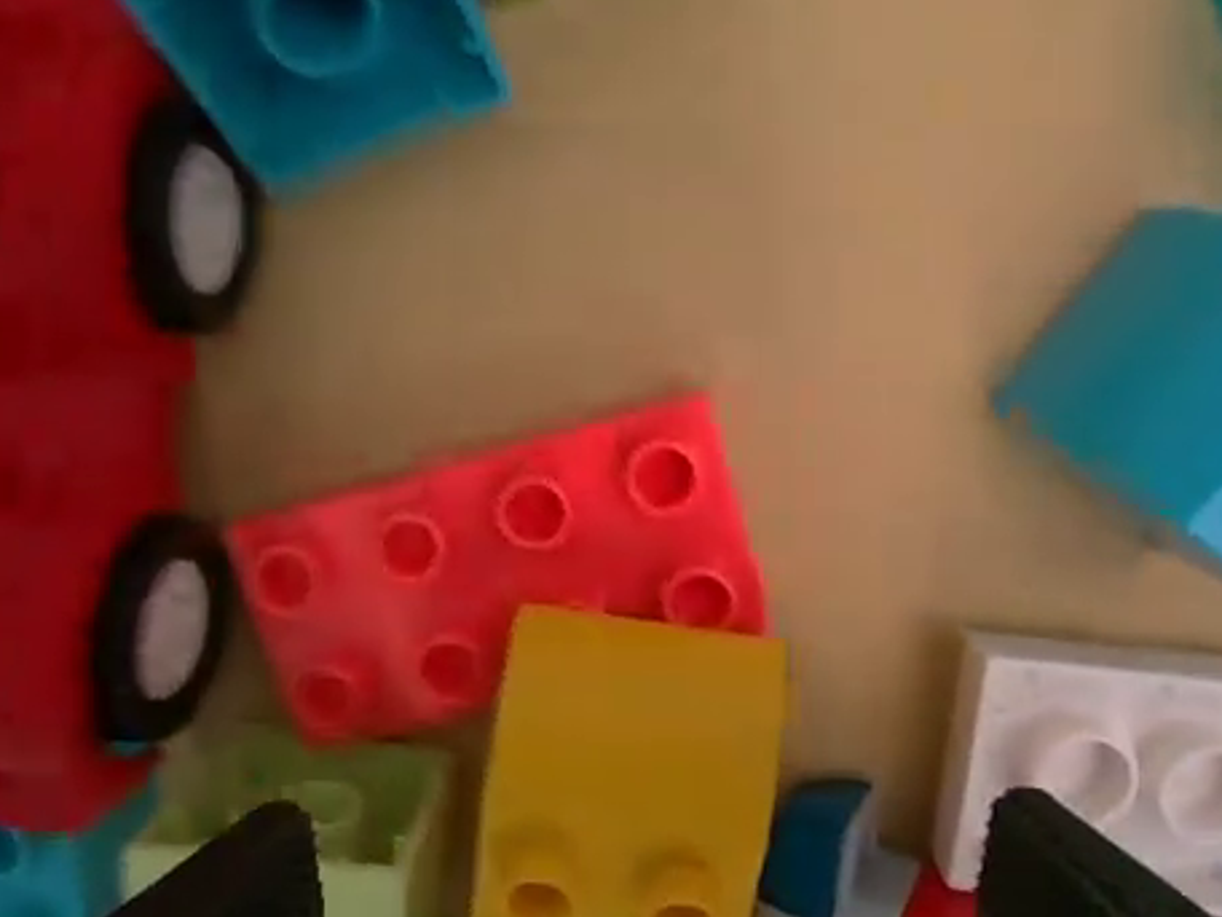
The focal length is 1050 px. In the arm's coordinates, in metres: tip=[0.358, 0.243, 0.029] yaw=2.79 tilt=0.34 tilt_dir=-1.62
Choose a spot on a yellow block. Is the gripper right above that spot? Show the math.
Yellow block: pixel (631, 792)
Going straight down, the gripper lands at: (671, 767)
Error right in the image ≈ -0.004 m
Error up in the image ≈ -0.004 m
Image right, in the arm's axes = (cos(yaw), sin(yaw)) = (cos(2.79), sin(2.79)) = (-0.939, 0.344)
Image up, in the arm's axes = (-sin(yaw), cos(yaw)) = (-0.344, -0.939)
Move = error right × image right + error up × image up = -0.004 × (-0.939, 0.344) + (-0.004) × (-0.344, -0.939) = (0.005, 0.002) m
Goal = tip + move = (0.358, 0.243) + (0.005, 0.002) = (0.363, 0.245) m
Distance to move = √(0.005² + 0.002²) = 0.005 m
Lined up (within 0.02 m)? 0.005 < 0.02, so yes
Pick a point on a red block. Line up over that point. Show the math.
Red block: pixel (505, 551)
Going straight down, the gripper lands at: (671, 767)
Error right in the image ≈ -0.022 m
Error up in the image ≈ 0.021 m
Image right, in the arm's axes = (cos(yaw), sin(yaw)) = (cos(2.79), sin(2.79)) = (-0.939, 0.344)
Image up, in the arm's axes = (-sin(yaw), cos(yaw)) = (-0.344, -0.939)
Move = error right × image right + error up × image up = -0.022 × (-0.939, 0.344) + 0.021 × (-0.344, -0.939) = (0.013, -0.027) m
Goal = tip + move = (0.358, 0.243) + (0.013, -0.027) = (0.371, 0.216) m
Distance to move = √(0.013² + (-0.027)²) = 0.030 m
Lined up to begin with (within 0.02 m)? 0.030 ≥ 0.02, so no
